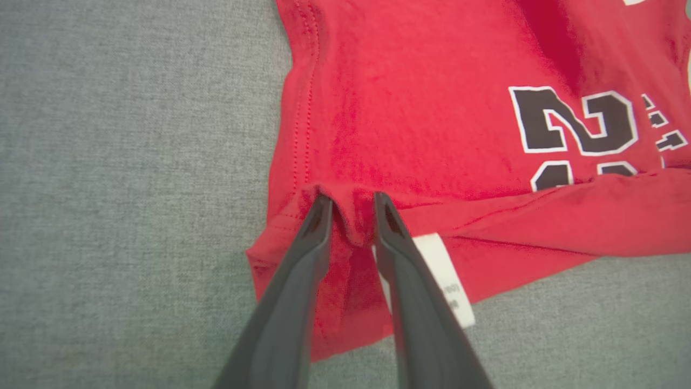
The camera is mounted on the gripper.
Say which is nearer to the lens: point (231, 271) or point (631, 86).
Point (231, 271).

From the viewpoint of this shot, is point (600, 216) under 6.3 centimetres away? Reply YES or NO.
NO.

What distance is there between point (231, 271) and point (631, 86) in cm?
25.6 centimetres.

